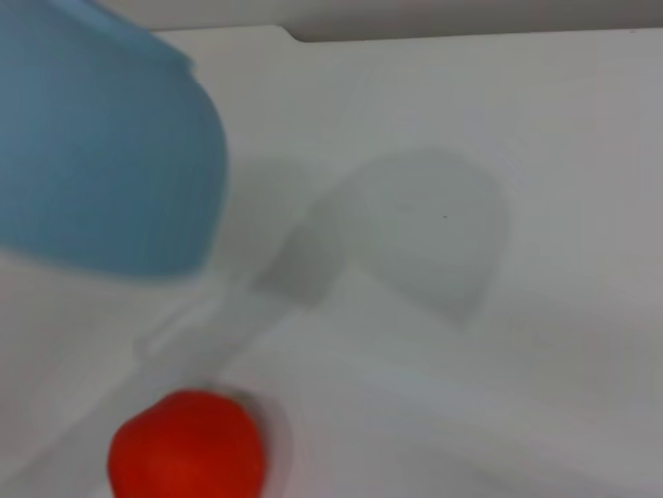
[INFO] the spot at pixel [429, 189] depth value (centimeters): 38.3
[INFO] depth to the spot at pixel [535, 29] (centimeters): 44.4
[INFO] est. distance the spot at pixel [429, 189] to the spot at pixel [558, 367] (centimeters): 13.7
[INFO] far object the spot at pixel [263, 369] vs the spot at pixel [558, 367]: spot at pixel [263, 369]
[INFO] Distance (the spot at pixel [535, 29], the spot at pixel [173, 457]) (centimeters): 36.3
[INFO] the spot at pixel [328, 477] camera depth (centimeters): 32.1
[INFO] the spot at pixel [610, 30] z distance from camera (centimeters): 37.9
